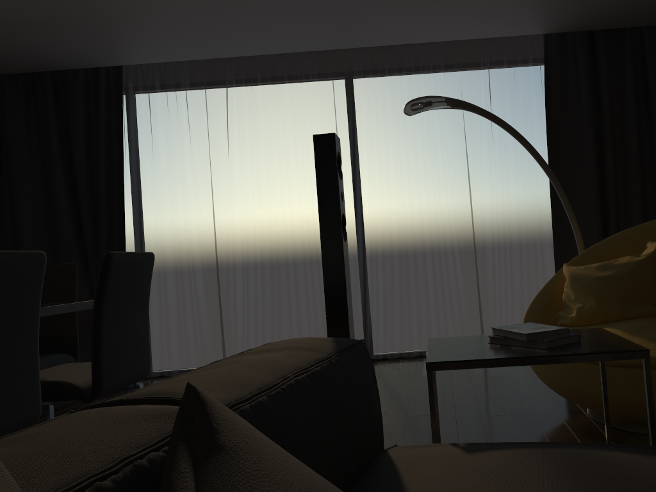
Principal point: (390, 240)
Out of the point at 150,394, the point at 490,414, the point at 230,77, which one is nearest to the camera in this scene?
the point at 150,394

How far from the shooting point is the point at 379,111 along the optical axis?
4.86m

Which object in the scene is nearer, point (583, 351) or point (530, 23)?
point (583, 351)

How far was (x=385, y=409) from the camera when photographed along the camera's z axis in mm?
3226

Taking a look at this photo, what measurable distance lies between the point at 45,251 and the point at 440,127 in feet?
11.2

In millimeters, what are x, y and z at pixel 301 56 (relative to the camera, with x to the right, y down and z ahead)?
(-760, -1585, 4847)

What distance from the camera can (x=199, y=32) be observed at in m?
3.88

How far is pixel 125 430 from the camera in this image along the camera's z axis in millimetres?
699

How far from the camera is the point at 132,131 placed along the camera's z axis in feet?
15.7

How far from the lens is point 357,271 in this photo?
4.81 meters

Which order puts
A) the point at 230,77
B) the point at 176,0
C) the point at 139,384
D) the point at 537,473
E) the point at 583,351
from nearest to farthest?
the point at 537,473 → the point at 583,351 → the point at 176,0 → the point at 139,384 → the point at 230,77

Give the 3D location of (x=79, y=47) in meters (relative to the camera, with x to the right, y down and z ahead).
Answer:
(-2.18, -1.36, 3.96)

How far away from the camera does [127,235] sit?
4.81m

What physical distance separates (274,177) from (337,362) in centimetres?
375

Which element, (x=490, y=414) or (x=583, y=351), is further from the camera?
(x=490, y=414)

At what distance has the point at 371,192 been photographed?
482 cm

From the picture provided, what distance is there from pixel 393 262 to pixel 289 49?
1877 mm

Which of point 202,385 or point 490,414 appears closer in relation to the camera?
point 202,385

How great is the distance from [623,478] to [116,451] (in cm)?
82

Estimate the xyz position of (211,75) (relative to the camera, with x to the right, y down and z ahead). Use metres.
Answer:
(-1.53, -1.41, 4.83)

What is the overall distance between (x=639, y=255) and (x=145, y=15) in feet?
10.9

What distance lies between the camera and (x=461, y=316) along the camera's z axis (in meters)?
4.76

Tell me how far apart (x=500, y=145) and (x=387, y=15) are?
155 cm
